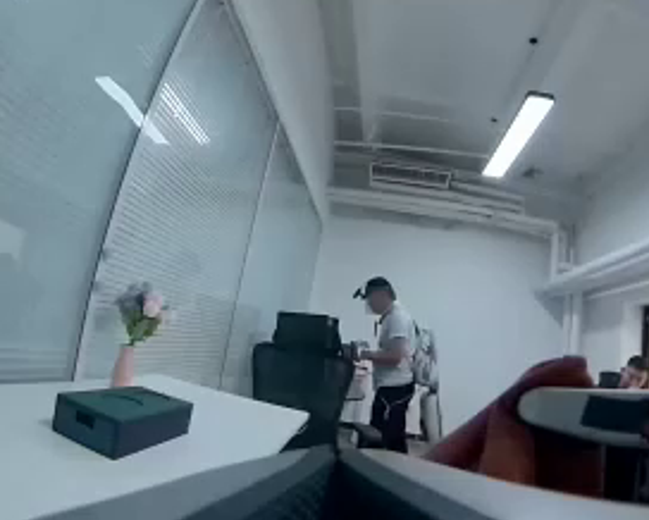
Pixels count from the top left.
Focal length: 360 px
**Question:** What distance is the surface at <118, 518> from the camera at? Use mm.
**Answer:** Somewhere near 62 mm.

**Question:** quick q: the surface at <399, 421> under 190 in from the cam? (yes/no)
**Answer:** yes

